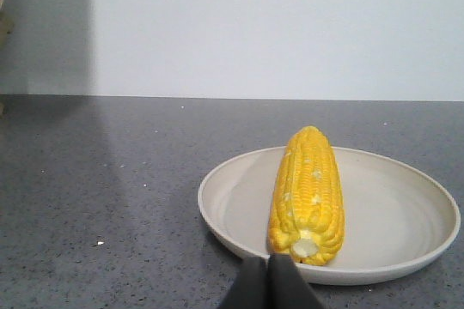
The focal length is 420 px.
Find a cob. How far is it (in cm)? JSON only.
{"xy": [306, 216], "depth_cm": 26.6}
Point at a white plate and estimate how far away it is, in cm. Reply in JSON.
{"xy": [401, 215], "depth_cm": 33.9}
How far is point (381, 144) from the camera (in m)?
0.50
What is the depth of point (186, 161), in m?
0.44
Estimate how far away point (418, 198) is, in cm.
34.8
